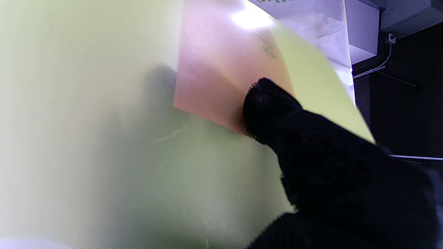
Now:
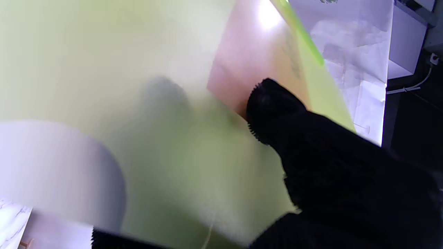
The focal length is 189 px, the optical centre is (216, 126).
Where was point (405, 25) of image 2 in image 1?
[360, 12]
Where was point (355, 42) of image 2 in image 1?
[315, 34]
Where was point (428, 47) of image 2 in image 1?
[385, 28]
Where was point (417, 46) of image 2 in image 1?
[374, 29]
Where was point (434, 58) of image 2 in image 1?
[391, 37]
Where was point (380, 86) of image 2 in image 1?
[346, 72]
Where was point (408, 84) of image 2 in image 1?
[374, 65]
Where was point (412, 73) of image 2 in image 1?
[375, 54]
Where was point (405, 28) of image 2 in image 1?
[360, 14]
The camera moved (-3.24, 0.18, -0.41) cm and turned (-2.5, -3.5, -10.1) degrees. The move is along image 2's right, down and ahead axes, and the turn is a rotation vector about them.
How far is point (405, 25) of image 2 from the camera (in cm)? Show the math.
Match in image 1: (360, 12)
Lens distortion: too large to triangulate
Depth by eye ≈ 165.2 cm
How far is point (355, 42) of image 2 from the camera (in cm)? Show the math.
Match in image 1: (315, 34)
Lens distortion: small
Without the rotation = (315, 34) rotated by (2.5, 3.5, 10.1) degrees = (349, 41)
Shift in x = 349 − 355 = -6 px, too small to triangulate
Depth by eye ≈ 82.8 cm
